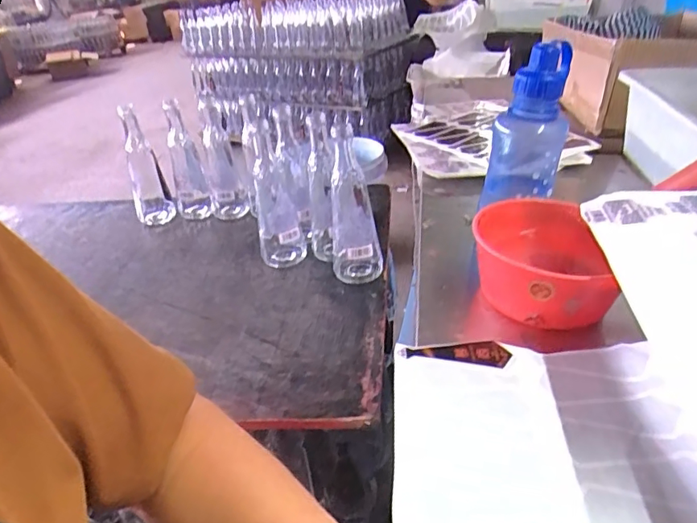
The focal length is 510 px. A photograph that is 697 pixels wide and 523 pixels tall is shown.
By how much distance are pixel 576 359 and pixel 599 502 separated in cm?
16.3

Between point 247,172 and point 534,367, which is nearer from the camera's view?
point 534,367

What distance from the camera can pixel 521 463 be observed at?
400 mm

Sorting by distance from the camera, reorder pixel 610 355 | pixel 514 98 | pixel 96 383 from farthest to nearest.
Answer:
pixel 514 98 > pixel 610 355 > pixel 96 383

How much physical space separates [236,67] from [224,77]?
135 millimetres

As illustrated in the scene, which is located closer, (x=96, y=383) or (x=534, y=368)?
(x=96, y=383)

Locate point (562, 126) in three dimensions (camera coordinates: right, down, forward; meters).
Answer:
(0.271, -0.171, 0.652)

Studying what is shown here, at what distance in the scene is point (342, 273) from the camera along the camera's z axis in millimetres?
713

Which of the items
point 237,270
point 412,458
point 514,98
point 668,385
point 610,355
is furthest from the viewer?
point 237,270

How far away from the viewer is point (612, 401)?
461mm

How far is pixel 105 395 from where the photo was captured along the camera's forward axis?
9.96 inches

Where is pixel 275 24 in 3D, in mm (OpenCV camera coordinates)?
(-353, -1148, 2488)

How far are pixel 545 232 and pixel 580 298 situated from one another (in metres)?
0.16

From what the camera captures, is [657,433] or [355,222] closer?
[657,433]

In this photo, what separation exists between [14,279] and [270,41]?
8.114ft

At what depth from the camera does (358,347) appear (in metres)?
0.60

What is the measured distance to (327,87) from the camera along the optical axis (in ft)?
7.86

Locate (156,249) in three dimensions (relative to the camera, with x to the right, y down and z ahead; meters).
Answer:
(-0.339, -0.022, 0.908)

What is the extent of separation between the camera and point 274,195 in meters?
0.75

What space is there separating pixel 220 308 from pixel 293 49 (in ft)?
6.17

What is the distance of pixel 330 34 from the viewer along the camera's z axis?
7.152 ft

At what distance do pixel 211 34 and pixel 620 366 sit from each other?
261.7 centimetres

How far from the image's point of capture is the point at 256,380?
1.869ft
